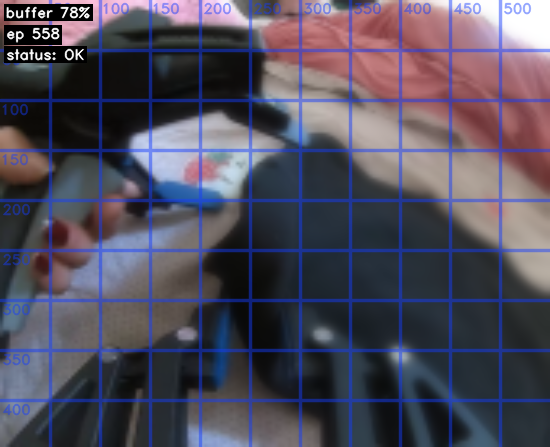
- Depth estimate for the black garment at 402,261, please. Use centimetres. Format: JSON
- {"value_cm": 16.8}
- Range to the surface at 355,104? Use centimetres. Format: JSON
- {"value_cm": 43.5}
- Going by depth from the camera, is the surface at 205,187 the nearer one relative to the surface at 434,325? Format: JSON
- {"value": false}
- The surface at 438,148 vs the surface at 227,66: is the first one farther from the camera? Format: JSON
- {"value": true}
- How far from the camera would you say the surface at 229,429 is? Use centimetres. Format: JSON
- {"value_cm": 9.7}
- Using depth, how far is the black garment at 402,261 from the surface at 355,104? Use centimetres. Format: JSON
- {"value_cm": 37.2}
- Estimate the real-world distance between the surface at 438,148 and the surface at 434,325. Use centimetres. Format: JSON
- {"value_cm": 35.0}
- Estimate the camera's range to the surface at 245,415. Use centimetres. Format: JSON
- {"value_cm": 10.4}
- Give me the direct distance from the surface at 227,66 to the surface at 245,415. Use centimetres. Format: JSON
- {"value_cm": 16.1}
